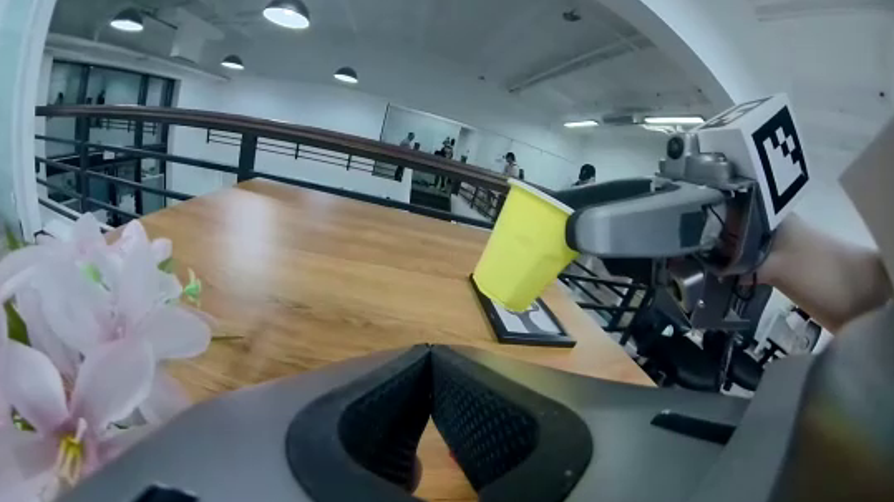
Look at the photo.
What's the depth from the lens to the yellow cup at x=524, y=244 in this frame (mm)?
147 mm
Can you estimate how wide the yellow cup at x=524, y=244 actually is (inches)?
2.1 in
